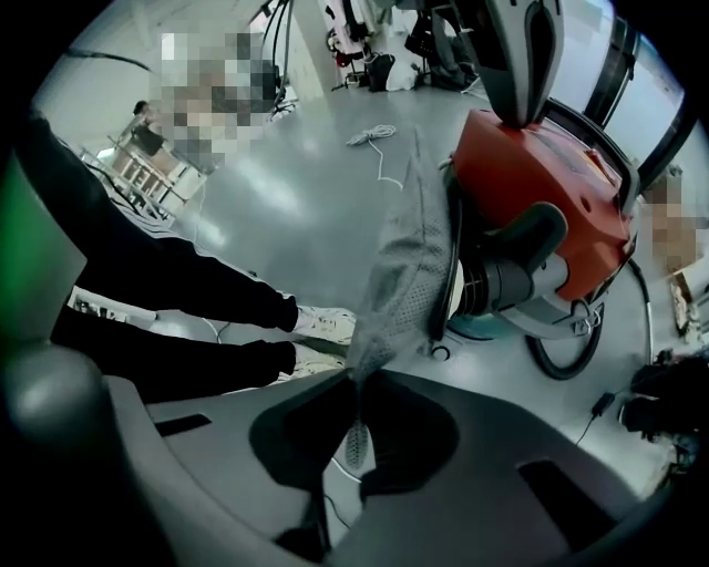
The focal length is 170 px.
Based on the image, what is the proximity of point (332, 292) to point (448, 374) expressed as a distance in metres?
0.423

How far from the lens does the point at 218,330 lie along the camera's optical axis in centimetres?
51.9

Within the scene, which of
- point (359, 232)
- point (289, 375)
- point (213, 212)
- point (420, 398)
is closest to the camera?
point (420, 398)

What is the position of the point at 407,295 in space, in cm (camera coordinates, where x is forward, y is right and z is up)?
(10.0, 3.0, -0.6)

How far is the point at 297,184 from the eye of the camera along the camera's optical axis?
75.8 cm

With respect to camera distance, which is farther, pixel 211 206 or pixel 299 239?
pixel 211 206

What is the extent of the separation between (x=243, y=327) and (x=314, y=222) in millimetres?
486

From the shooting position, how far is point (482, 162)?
0.316ft

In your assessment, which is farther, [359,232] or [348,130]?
[348,130]

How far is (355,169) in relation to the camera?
2.371ft

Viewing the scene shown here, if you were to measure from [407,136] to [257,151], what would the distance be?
1.121 metres

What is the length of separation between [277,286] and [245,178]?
89.7 centimetres

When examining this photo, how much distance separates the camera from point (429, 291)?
3.89 inches

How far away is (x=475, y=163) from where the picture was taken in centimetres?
10.4

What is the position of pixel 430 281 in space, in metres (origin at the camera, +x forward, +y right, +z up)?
(0.092, 0.041, 0.002)

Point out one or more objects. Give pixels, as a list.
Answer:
- black hose [561, 374]
- vacuum cleaner [543, 183]

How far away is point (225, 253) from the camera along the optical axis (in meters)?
0.704

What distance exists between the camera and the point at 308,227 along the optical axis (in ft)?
2.131
